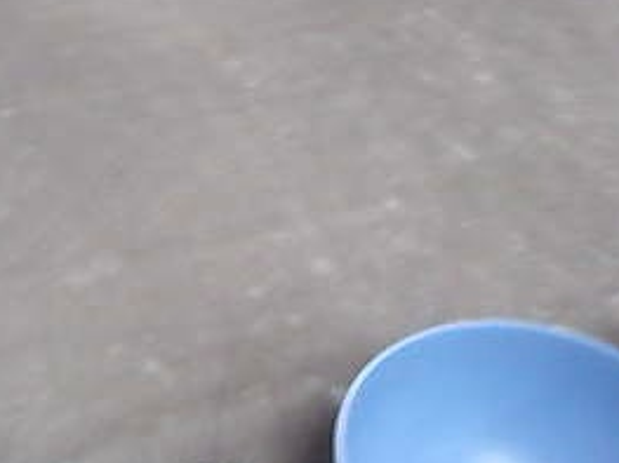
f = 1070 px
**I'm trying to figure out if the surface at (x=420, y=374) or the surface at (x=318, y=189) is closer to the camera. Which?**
The surface at (x=420, y=374).

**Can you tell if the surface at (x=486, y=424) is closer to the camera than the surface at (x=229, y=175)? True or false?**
True.

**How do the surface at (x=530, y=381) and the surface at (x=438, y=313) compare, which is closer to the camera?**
The surface at (x=530, y=381).

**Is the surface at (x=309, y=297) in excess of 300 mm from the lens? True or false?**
True.

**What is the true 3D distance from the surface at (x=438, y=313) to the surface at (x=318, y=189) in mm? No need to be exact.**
113 mm.

